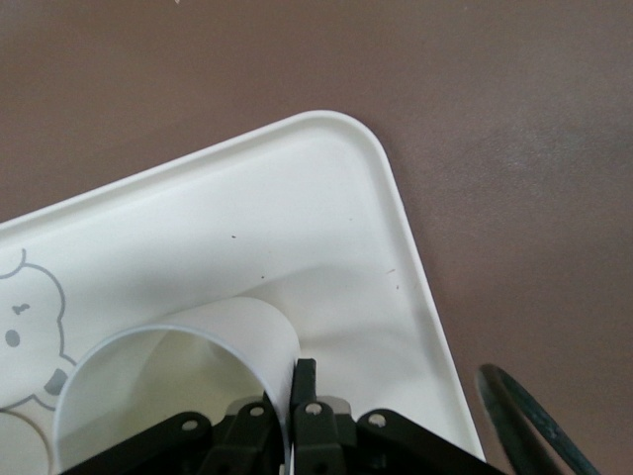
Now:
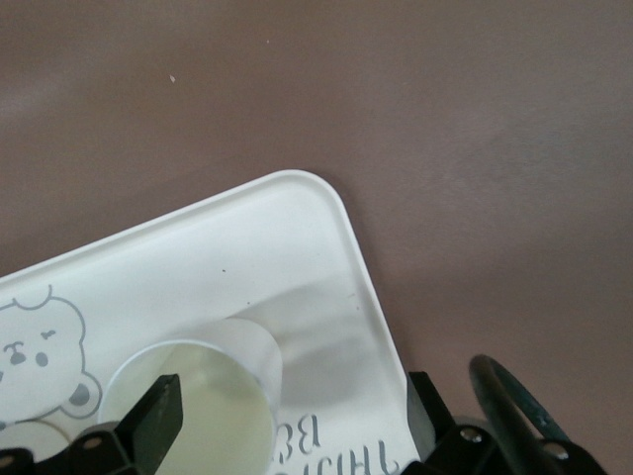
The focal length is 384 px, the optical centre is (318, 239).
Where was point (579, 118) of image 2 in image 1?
out of view
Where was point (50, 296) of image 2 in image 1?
[24, 263]
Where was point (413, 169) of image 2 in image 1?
[473, 117]
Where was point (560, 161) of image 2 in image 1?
out of view
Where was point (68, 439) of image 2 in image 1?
[41, 434]
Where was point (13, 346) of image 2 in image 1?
out of view
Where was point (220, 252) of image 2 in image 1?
[229, 214]
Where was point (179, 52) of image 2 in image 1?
out of view
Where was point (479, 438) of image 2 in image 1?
on the gripper
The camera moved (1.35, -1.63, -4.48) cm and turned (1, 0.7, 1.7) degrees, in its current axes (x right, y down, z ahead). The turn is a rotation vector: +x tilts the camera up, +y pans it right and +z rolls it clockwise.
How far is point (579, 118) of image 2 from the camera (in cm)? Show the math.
In image 1: out of view, so can't triangulate
Estimated depth ≈ 22.6 cm
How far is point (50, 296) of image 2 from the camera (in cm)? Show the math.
In image 1: (24, 263)
Lens distortion: small
Corrected for the turn = (24, 263) rotated by (-1, -0.7, -1.7) degrees = (17, 279)
Disparity in x = 17 - 50 = -33 px
Pixels from centre = 17 - 318 = -301 px
Depth = (focal length · move right - pixels from centre · move ahead) / disparity = (384 · 1.35 - (-301) · (-4.48)) / (-33) = (518.4 - 1348.48) / (-33) = -830.08 / (-33) = 25.2 cm
